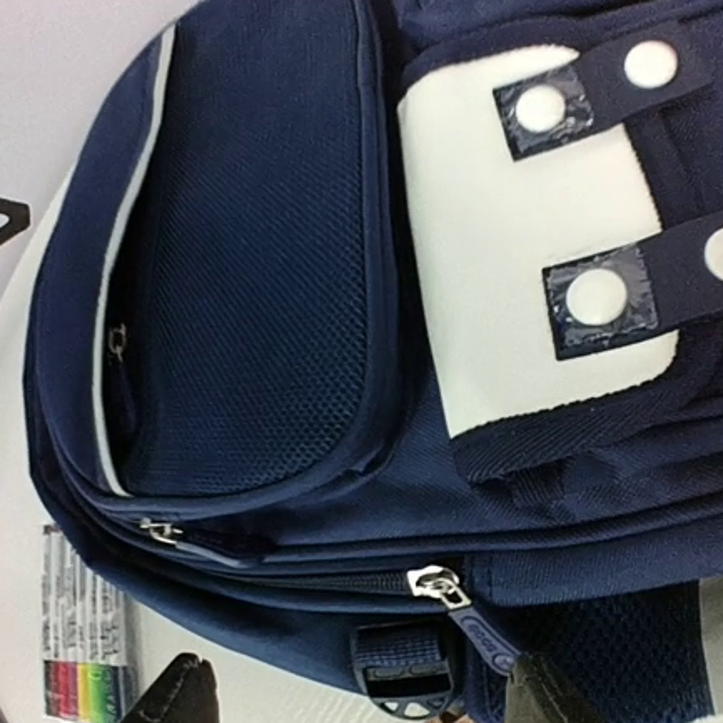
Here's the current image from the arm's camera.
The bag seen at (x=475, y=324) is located 8.0 cm from the end effector's fingertips.
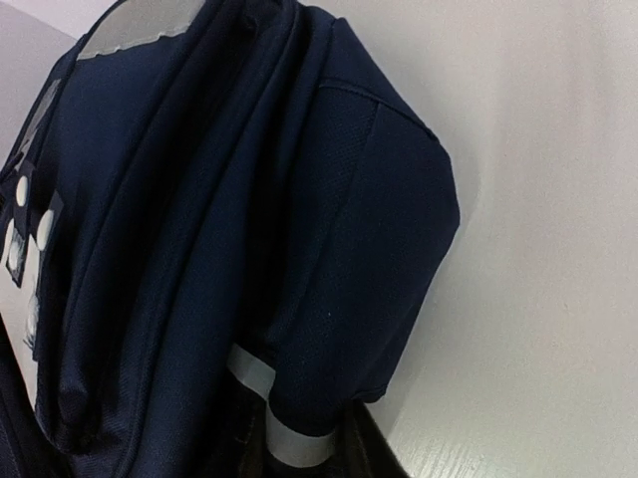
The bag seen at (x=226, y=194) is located 6.7 cm from the end effector's fingertips.
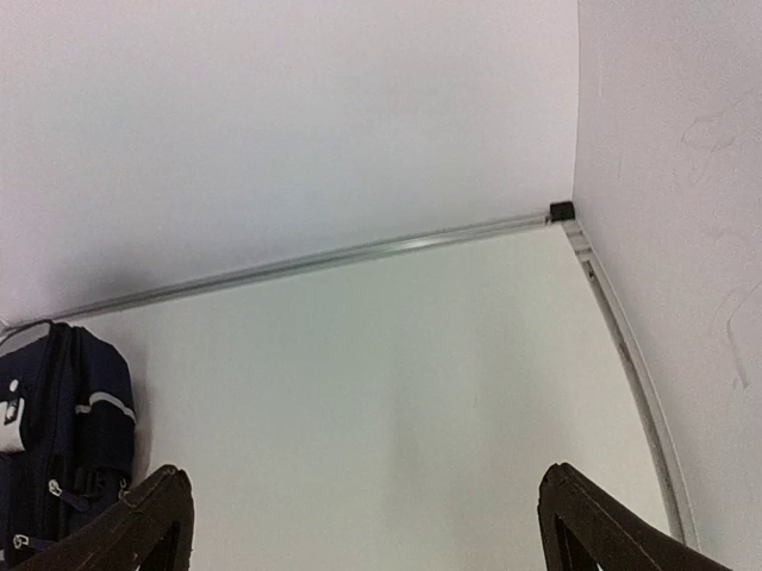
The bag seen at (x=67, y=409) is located 39.7 cm from the end effector's fingertips.
